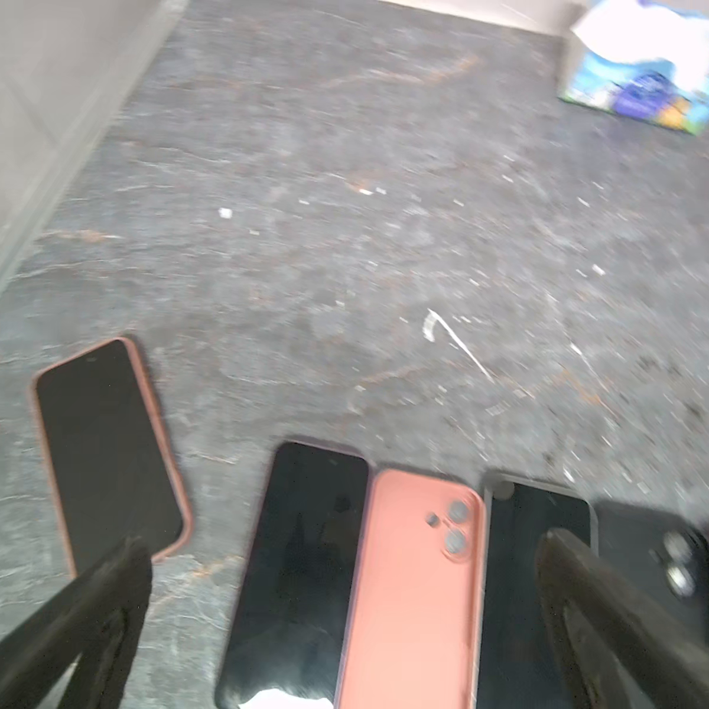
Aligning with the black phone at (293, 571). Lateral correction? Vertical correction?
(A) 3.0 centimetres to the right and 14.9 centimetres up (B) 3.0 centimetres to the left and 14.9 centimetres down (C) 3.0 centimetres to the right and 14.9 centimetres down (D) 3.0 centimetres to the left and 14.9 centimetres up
B

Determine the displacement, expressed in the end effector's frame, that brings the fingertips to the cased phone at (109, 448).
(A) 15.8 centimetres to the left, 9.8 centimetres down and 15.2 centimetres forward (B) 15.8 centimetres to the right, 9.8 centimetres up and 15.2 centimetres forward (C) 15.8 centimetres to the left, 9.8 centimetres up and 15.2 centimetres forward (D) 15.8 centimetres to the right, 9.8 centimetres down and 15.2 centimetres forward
A

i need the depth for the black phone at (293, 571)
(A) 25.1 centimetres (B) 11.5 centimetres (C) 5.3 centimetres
A

